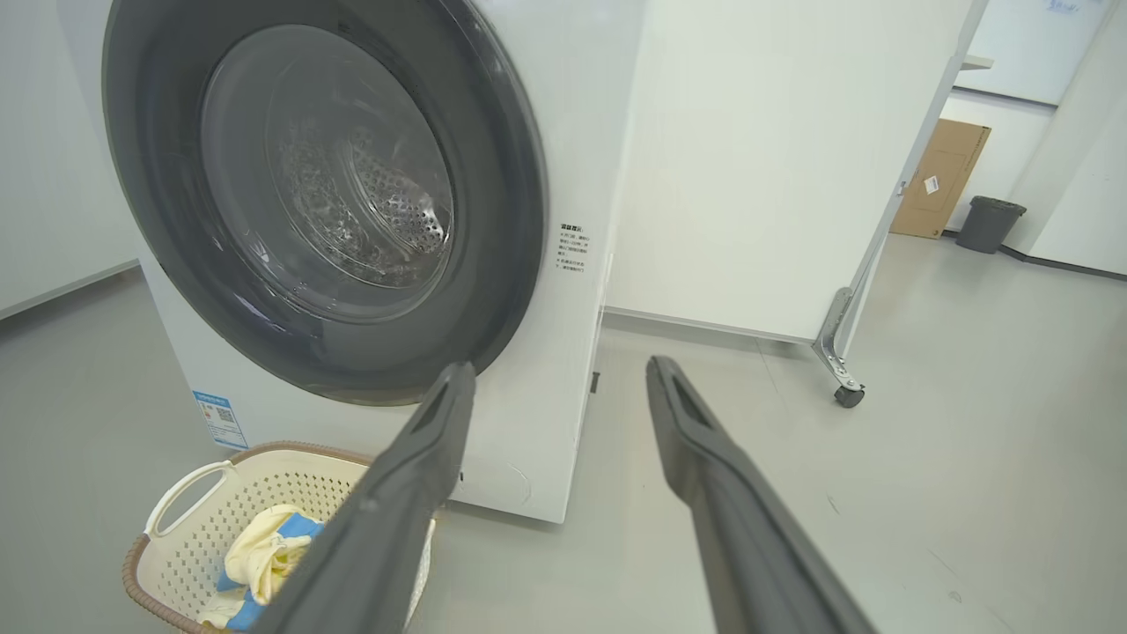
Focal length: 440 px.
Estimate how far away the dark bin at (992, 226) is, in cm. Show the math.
Real span ≈ 23.3 cm
Edge pixels: (968, 217), (1007, 232)
Apparent span = √((1007 - 968)² + (232 - 217)²) = 42 px
Depth = focal length · real span / apparent span = 440 · 23.3 / 42 = 244.1 cm
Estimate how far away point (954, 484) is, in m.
0.803
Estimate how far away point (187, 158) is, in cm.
44.7
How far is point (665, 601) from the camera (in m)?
0.567
